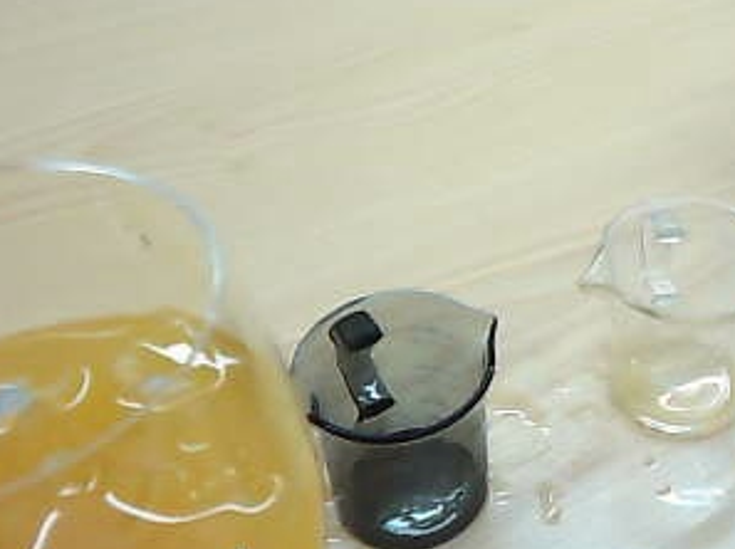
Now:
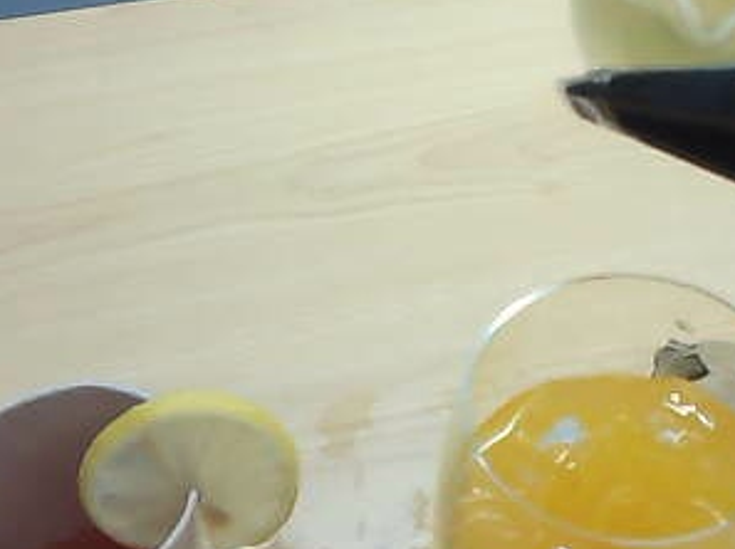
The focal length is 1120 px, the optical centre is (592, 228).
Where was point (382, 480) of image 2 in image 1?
hidden
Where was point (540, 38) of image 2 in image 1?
[235, 10]
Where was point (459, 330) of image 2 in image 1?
hidden
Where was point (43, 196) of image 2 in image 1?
out of view
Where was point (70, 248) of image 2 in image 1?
out of view
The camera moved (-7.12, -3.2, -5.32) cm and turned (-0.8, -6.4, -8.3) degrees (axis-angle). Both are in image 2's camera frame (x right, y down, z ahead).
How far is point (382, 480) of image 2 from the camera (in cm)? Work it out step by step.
Match in image 1: hidden, so can't triangulate
Depth ≈ 42.7 cm
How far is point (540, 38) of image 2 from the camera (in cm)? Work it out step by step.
Match in image 1: (235, 10)
Lens distortion: small
With the camera's turn undone = (235, 10) rotated by (0.8, 6.4, 8.3) degrees = (402, -39)
Disparity in x = 402 - 540 = -138 px
Pixels from centre = 402 - 592 = -190 px
Depth = (focal length · move right - pixels from centre · move ahead) / disparity = (1120 · (-7.12) - (-190) · (-5.32)) / (-138) = (-7974.4 - 1010.8) / (-138) = -8985.2 / (-138) = 65.1 cm
